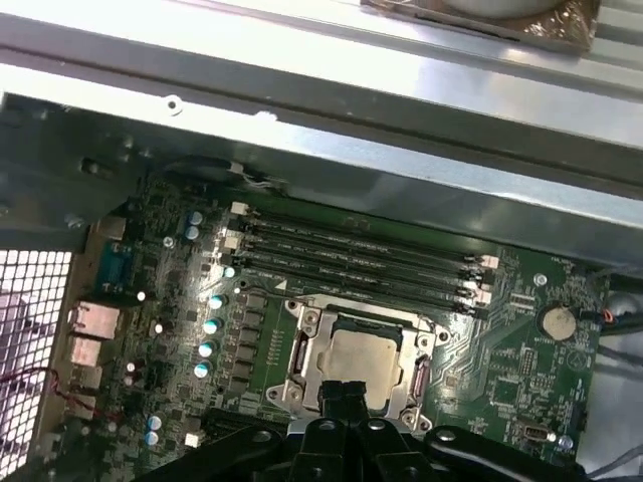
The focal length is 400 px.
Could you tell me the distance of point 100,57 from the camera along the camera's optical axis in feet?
0.312

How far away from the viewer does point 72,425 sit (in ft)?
0.756

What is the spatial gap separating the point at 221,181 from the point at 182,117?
14.5 centimetres

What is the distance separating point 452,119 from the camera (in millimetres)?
95

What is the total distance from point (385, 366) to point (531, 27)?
0.791ft

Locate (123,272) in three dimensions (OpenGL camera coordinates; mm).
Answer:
(-118, -16, -239)

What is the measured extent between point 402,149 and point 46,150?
0.119 metres

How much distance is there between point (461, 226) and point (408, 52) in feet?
0.440

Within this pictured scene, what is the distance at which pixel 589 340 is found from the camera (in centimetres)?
24.3

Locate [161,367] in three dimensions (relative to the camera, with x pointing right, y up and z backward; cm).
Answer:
(-9.6, -7.4, -24.1)

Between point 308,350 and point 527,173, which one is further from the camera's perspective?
point 308,350

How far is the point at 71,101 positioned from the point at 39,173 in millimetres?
55

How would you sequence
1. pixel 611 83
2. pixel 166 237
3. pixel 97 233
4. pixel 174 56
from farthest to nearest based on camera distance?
pixel 611 83 > pixel 166 237 > pixel 97 233 > pixel 174 56

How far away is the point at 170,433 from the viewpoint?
0.240 meters

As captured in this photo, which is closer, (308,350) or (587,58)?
(308,350)

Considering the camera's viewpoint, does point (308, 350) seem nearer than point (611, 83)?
Yes

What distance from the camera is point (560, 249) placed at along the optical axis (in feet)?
0.736

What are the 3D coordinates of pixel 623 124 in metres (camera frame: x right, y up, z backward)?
(0.209, 0.083, -0.270)

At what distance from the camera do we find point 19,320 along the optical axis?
0.177 meters

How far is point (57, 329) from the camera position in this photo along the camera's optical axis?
0.675 ft

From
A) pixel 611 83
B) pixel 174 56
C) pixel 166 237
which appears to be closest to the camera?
pixel 174 56

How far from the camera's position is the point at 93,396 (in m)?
0.226

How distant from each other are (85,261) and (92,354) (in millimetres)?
51
